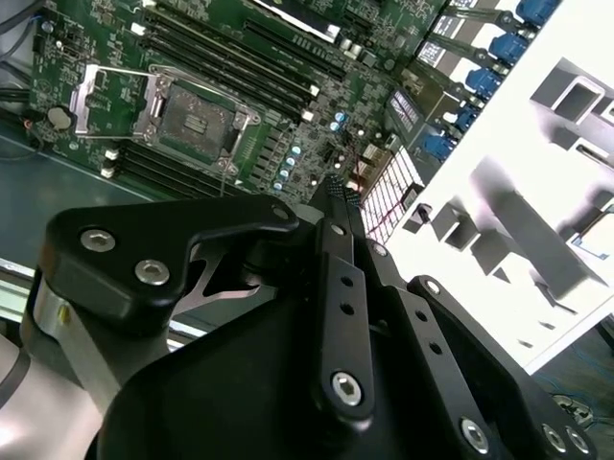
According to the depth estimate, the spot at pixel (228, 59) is 31.4 centimeters from the camera.
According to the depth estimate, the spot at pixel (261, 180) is 37.1 centimeters from the camera.
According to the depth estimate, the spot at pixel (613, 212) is 37.8 centimeters from the camera.
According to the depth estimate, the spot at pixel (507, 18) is 19.8 centimeters from the camera.
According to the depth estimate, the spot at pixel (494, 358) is 9.1 centimeters from the camera.
